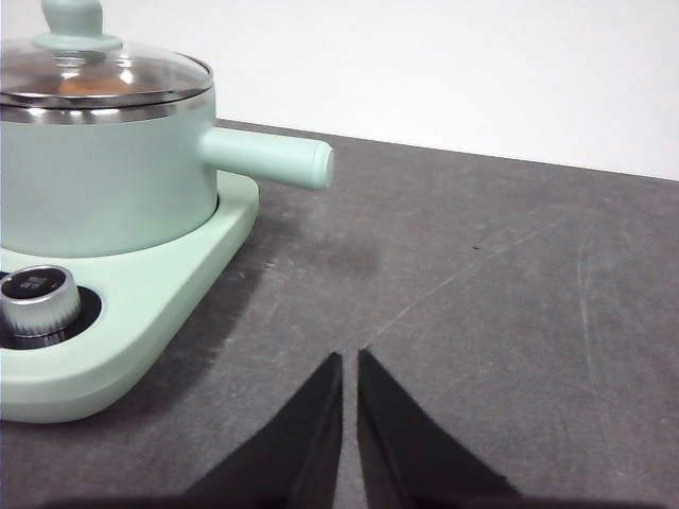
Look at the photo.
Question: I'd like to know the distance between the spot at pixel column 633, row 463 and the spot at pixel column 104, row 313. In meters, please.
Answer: 0.294 m

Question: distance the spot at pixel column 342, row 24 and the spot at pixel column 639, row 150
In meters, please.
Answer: 0.450 m

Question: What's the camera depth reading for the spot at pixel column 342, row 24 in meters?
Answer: 0.663 m

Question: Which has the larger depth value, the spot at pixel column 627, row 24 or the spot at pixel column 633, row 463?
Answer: the spot at pixel column 627, row 24

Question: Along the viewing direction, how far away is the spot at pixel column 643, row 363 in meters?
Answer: 0.337 m

